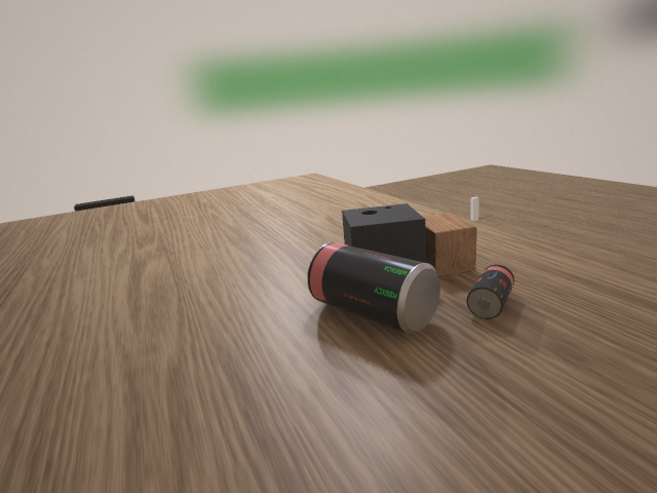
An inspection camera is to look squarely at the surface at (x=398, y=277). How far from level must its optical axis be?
~53°
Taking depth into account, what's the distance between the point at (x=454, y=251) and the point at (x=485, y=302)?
~0.112 m
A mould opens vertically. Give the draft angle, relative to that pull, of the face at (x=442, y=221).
~90°
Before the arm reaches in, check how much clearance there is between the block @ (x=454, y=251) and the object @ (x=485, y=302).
~0.051 m
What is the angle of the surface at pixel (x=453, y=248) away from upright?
~0°
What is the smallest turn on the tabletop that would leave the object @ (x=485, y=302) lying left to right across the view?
~59°
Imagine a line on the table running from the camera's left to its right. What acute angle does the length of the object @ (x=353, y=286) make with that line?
~44°
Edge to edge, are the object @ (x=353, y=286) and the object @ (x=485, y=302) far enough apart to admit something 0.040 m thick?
nope
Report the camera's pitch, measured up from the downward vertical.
~71°
